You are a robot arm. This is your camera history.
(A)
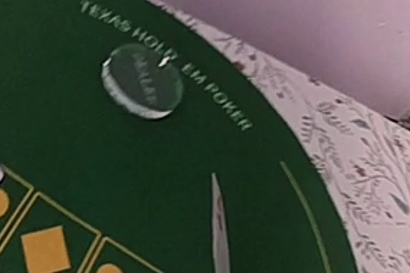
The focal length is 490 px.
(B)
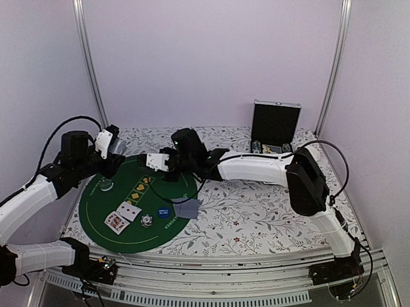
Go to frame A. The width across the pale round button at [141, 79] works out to 60 mm.
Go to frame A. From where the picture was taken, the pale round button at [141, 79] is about 335 mm away.
